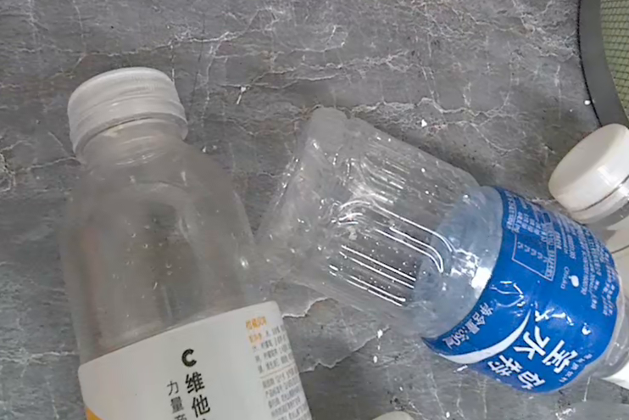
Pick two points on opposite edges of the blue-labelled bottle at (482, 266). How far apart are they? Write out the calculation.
Actual span: about 6.1 cm
Opposite edges: (440, 355), (516, 194)
Apparent span = sqrt((516 - 440)^2 + (355 - 194)^2) = 178 px
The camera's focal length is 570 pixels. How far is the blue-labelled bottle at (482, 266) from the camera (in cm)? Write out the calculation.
Distance = focal length * actual span / apparent span = 570 * 6.1 / 178 = 19.5 cm
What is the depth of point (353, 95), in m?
0.267
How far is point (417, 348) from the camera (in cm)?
24.2
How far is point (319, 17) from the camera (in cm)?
27.4
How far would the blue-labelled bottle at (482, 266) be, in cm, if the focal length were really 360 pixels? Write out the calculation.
Distance = focal length * actual span / apparent span = 360 * 6.1 / 178 = 12.3 cm
